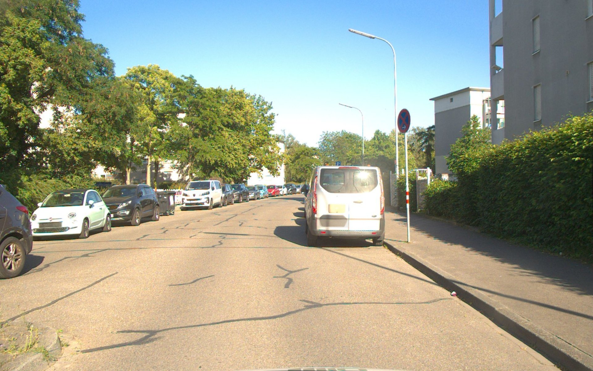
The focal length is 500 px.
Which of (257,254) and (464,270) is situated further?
(257,254)

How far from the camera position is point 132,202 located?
65.7 feet

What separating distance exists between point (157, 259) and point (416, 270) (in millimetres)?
5243

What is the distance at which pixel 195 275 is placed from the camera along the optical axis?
8.53 meters

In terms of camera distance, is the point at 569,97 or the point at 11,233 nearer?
the point at 11,233

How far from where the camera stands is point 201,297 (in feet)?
22.7

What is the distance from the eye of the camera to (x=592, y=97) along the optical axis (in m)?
17.0

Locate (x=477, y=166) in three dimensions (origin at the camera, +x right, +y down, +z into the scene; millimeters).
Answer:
(5340, -458, 15149)

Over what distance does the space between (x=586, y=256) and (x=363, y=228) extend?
481 cm

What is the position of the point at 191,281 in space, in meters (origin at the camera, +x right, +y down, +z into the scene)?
(-1.78, 1.52, 8.04)

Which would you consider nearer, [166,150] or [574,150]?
[574,150]

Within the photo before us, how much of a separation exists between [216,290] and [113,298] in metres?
1.42

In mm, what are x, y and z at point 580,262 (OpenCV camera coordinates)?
(4765, 1297, 8513)

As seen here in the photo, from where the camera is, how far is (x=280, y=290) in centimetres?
737

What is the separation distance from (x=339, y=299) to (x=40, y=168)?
20.6m

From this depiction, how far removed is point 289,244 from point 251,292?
590cm

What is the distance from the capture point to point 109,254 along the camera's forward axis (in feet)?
37.5

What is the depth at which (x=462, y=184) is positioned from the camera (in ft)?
51.4

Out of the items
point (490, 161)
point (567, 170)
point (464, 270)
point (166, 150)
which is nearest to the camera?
point (464, 270)

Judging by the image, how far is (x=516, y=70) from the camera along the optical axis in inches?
901

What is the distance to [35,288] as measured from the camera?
7.64 m

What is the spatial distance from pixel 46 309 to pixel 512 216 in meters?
10.2

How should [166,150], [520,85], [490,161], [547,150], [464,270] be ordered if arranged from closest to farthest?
[464,270] → [547,150] → [490,161] → [520,85] → [166,150]
